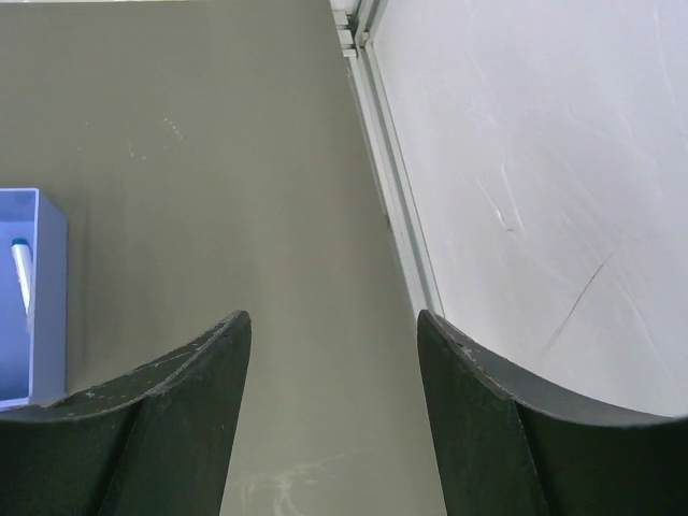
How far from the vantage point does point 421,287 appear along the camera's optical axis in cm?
50.5

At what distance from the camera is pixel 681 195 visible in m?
0.219

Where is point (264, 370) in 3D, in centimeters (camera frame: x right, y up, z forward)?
(-7.6, -10.5, 40.7)

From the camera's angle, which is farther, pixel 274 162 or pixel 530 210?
pixel 274 162

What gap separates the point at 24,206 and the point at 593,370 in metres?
0.475

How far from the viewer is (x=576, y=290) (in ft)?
0.982

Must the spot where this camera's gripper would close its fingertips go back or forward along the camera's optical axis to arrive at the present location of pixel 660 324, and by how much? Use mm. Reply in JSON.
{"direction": "forward", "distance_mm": 93}

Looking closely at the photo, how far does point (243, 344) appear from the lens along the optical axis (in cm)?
13.7

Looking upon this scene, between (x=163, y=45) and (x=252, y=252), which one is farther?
(x=163, y=45)

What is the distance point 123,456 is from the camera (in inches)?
2.41

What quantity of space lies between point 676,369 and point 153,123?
0.489 metres

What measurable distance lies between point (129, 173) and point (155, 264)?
0.100m

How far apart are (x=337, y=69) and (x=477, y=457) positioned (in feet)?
1.648

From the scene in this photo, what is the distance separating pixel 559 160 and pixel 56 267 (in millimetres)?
419

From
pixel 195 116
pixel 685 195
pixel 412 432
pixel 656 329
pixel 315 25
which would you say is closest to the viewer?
pixel 685 195

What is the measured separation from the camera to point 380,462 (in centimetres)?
40.8

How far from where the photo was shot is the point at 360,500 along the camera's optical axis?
0.396 m

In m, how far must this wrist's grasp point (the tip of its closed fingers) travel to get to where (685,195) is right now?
0.201

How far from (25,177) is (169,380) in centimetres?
43.3

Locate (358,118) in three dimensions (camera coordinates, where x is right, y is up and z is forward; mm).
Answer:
(17, 168, 496)

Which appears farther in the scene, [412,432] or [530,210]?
[412,432]

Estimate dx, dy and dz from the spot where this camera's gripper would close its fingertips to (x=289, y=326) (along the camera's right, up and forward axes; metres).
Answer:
(-0.050, -0.045, 0.273)

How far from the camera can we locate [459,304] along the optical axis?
1.525ft

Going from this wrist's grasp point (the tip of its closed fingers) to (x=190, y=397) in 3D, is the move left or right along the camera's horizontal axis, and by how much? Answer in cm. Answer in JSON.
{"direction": "left", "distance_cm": 2.9}

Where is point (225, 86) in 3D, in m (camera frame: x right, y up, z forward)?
(-0.133, 0.196, 0.470)

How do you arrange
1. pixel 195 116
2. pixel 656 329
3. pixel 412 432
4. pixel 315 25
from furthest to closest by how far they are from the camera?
pixel 315 25 > pixel 195 116 > pixel 412 432 > pixel 656 329

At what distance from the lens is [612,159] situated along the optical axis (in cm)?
25.4
